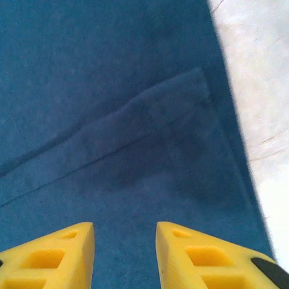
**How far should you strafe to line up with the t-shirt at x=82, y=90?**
21 millimeters to the left

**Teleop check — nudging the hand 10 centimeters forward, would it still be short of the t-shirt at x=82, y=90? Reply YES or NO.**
NO

